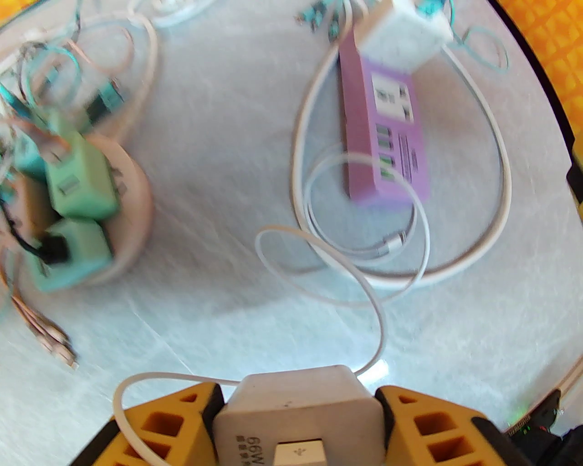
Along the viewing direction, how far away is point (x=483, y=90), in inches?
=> 10.2 inches
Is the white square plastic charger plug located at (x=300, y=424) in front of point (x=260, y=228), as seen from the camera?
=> yep
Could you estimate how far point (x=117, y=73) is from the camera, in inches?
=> 7.8 inches
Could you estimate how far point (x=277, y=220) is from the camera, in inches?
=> 8.2 inches
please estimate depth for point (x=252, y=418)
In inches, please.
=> 2.7 inches
